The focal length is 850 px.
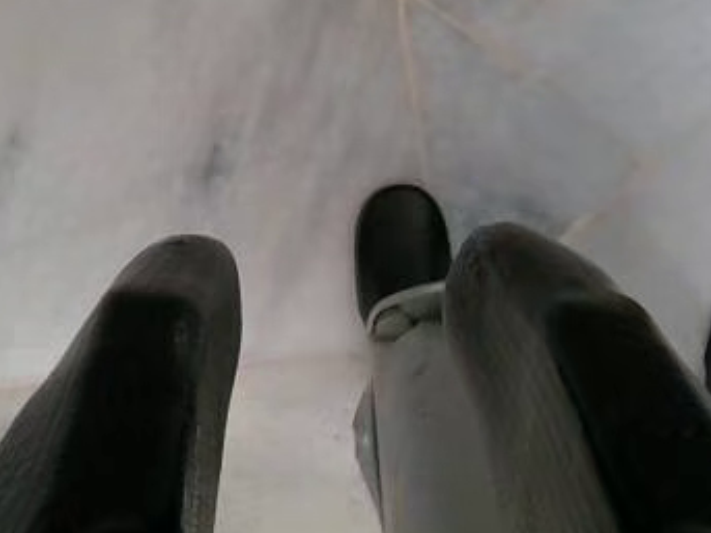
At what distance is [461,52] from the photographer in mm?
643

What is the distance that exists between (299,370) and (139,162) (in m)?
0.208

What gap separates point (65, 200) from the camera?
0.660 meters

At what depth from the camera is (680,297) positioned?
0.670 meters

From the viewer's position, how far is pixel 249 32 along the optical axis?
2.103 ft

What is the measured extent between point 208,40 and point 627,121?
0.326m

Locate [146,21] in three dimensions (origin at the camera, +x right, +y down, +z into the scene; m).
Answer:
(-0.164, -0.192, 0.640)

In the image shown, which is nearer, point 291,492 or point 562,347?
point 562,347

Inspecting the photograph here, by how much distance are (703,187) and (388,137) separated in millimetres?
241

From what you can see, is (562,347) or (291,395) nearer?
(562,347)

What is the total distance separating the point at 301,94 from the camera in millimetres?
647

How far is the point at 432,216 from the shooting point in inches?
25.48

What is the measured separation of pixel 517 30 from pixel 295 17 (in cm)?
16.9

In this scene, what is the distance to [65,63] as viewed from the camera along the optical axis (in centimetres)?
64.4

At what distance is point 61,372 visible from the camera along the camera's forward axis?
0.262 feet

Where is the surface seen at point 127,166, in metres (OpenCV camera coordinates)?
(-0.181, -0.079, 0.655)

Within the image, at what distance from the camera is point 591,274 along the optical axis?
8.8 cm

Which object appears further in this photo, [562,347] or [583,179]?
[583,179]

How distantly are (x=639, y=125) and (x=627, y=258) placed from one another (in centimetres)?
10.1

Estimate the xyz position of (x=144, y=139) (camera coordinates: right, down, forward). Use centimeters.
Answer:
(-16.8, -10.0, 65.2)

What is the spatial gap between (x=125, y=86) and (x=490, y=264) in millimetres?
605
